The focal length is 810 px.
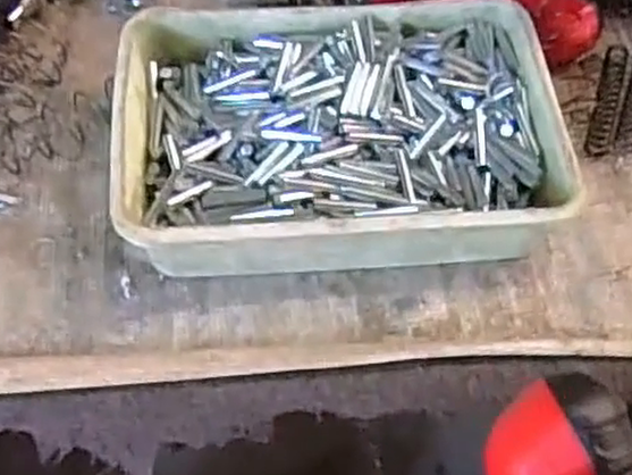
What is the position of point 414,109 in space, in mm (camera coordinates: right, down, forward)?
(47, -60, 378)

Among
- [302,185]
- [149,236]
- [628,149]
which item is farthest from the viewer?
[628,149]

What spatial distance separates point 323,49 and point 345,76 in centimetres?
1.9

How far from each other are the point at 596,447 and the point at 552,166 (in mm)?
171

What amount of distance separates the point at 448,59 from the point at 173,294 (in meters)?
0.172

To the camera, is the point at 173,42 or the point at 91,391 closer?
the point at 91,391

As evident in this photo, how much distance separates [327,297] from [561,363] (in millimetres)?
103

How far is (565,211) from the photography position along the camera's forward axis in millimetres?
327

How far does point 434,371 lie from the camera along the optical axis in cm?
33.8

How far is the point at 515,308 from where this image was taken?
0.353 metres

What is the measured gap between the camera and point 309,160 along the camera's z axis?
358 mm

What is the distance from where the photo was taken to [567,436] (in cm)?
21.1

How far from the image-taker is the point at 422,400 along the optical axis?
34.1cm

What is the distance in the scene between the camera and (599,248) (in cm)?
36.9

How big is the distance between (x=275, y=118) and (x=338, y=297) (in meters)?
0.086

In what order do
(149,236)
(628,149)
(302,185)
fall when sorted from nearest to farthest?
(149,236) < (302,185) < (628,149)

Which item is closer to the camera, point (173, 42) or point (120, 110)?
point (120, 110)

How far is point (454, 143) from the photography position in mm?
375

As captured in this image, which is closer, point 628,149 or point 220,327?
point 220,327

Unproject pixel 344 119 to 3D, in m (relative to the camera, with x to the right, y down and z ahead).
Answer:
(0.013, -0.054, 0.371)

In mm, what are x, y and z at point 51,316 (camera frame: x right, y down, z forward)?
(-112, 33, 348)

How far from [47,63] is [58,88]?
0.018m

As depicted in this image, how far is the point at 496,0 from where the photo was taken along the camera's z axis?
1.311 ft
